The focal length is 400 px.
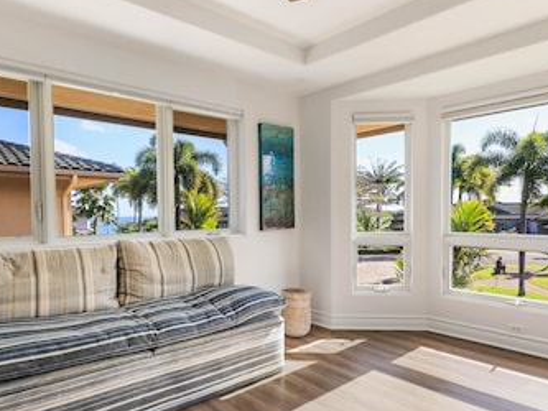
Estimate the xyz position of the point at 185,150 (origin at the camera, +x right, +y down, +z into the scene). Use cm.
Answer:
(-79, -48, 346)

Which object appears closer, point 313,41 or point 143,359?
point 143,359

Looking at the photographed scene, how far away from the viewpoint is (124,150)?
3097mm

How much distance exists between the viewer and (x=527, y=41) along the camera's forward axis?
281cm

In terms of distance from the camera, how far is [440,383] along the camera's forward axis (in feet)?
8.95

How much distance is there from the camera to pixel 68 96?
2.79m

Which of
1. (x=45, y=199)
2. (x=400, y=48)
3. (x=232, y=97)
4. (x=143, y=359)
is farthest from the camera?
(x=232, y=97)

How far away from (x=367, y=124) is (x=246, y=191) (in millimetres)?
1435

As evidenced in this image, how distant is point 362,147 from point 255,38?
1653mm

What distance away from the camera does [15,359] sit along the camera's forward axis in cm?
174

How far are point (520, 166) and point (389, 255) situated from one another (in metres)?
1.38

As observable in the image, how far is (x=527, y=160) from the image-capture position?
3.50 m

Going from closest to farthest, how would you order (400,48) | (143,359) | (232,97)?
(143,359) → (400,48) → (232,97)

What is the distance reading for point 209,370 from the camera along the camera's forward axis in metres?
2.49

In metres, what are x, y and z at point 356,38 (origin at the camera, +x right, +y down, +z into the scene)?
(0.60, -1.24, 3.08)

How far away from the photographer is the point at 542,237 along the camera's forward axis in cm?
340

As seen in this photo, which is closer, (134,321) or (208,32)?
(134,321)

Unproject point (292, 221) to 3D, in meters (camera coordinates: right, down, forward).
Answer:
(0.17, 0.17, 4.18)

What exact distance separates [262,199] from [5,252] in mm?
2234

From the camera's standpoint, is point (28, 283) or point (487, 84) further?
point (487, 84)

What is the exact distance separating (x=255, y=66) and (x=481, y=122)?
2.11 meters

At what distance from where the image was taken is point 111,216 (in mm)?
2998

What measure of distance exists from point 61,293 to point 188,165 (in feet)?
5.13
